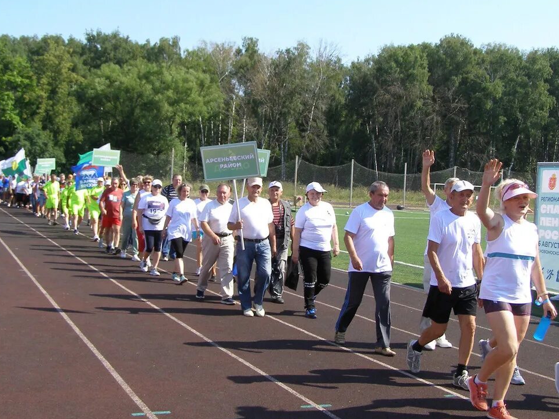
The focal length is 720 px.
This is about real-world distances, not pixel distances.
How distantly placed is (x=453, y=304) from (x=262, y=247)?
13.2 feet

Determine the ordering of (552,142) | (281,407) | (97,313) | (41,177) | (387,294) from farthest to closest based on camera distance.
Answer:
(552,142) → (41,177) → (97,313) → (387,294) → (281,407)

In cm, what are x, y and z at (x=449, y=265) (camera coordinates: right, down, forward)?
(160, 53, 674)

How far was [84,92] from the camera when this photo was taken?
62.6m

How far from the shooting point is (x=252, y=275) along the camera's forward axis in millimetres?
14742

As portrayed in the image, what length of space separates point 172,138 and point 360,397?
54.8 m

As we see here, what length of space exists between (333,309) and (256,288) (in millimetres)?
1475

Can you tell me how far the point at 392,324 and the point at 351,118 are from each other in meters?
59.6

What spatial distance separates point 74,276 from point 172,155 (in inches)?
843

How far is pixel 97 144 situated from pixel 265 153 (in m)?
47.7

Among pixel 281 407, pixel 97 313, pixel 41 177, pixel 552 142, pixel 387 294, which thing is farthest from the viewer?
pixel 552 142

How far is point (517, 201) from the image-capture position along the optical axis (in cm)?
588

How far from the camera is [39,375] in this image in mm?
6887

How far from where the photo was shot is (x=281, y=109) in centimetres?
6468

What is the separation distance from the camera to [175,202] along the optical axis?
13.7 m

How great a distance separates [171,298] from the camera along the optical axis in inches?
459

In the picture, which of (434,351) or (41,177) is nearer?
(434,351)

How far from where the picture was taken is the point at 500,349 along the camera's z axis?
5.69 meters

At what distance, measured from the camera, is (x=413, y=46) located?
222ft

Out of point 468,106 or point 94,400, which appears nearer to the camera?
point 94,400

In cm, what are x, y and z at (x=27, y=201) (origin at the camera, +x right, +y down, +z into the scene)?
(-1376, -43, 3970)

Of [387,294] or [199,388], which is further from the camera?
[387,294]

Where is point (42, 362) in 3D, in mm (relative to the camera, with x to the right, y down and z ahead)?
(-2396, 1550, 7354)
